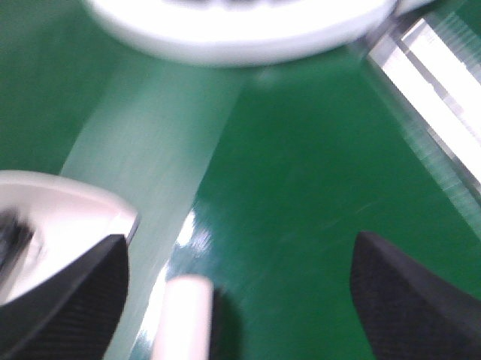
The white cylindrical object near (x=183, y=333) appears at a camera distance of 10.2 inches.
